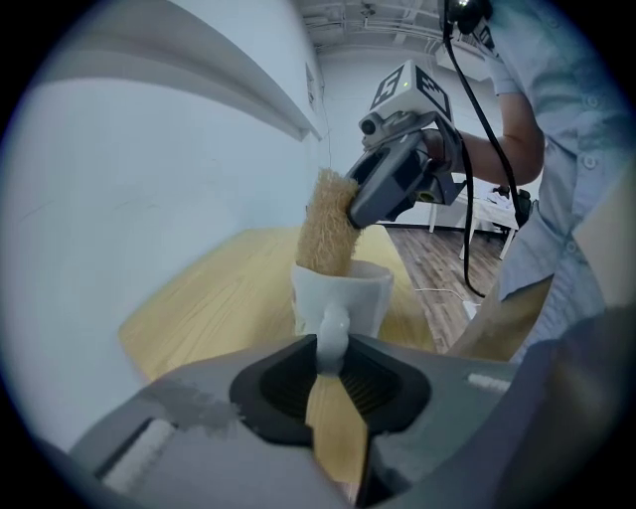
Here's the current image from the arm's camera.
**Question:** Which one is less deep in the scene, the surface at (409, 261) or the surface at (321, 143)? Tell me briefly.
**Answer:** Looks like the surface at (409, 261).

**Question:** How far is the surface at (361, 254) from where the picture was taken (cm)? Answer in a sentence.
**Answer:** It's roughly 36.0 centimetres from the lens.

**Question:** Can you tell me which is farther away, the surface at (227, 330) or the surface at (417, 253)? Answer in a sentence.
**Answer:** The surface at (417, 253) sits farther back.

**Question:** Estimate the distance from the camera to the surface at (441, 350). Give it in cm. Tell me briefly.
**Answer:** Estimated at 68.6 centimetres.

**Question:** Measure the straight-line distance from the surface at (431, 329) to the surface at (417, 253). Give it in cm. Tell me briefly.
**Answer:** Around 115.3 centimetres, point to point.

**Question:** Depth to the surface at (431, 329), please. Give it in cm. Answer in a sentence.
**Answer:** I'd estimate 82.6 centimetres.

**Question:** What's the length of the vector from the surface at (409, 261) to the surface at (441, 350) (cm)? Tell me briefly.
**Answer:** Best guess: 105.9 centimetres.

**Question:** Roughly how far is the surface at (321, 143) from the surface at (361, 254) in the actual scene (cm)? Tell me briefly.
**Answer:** About 225.4 centimetres.

